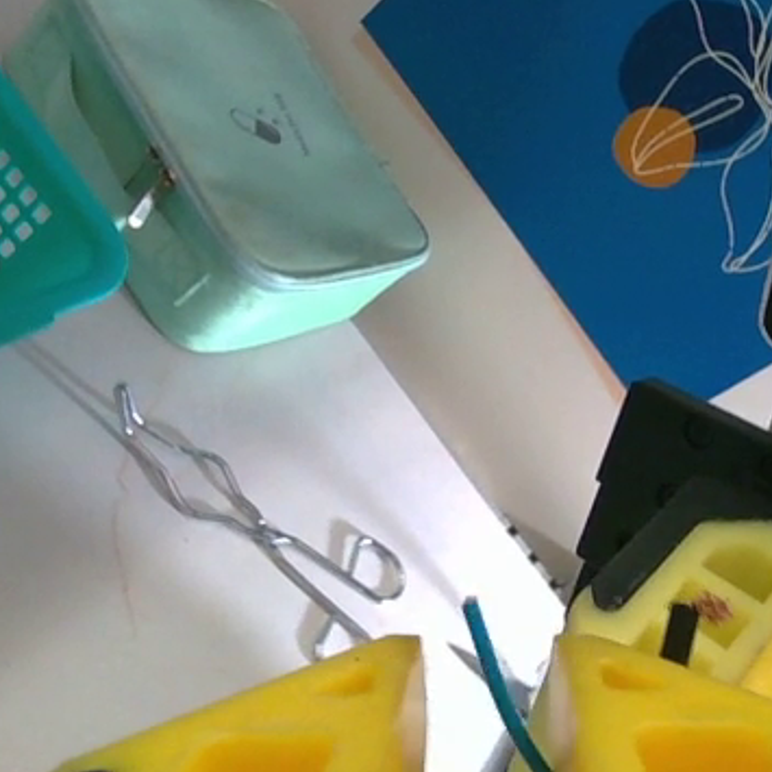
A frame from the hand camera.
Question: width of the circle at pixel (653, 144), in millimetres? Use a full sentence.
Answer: The real-world width of the circle at pixel (653, 144) is close to 60 millimetres.

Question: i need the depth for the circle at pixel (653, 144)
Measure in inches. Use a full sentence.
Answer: From where the picture was taken, the circle at pixel (653, 144) is about 25.4 inches away.

